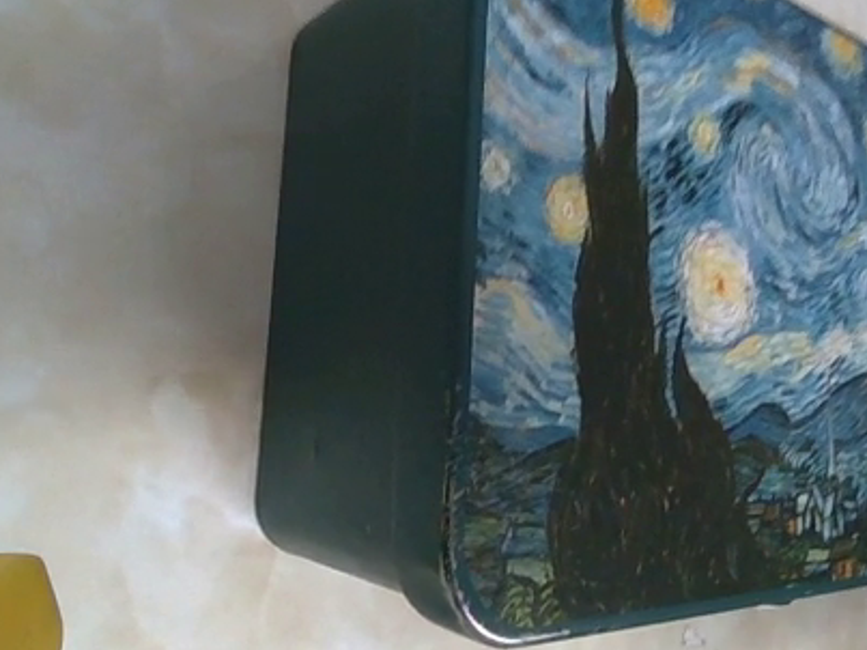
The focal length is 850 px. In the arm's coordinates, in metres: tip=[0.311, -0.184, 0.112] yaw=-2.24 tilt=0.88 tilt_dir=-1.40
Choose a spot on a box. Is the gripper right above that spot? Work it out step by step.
Box: at (702, 267)
Spot straight below the gripper: (165, 522)
Offset right in the picture ≈ 0.072 m
Offset up in the picture ≈ 0.049 m
Picture right, in the arm's axes = (cos(yaw), sin(yaw)) = (cos(-2.24), sin(-2.24)) = (-0.620, -0.784)
Picture up, in the arm's axes = (-sin(yaw), cos(yaw)) = (0.784, -0.620)
Move = offset right * picture right + offset up * picture up = 0.072 * (-0.620, -0.784) + 0.049 * (0.784, -0.620) = (-0.006, -0.087) m
New position = tip + move = (0.311, -0.184) + (-0.006, -0.087) = (0.305, -0.271) m
Distance to move = sqrt((-0.006)^2 + (-0.087)^2) = 0.087 m
Lined up (within 0.02 m)? 0.087 >= 0.02, so no
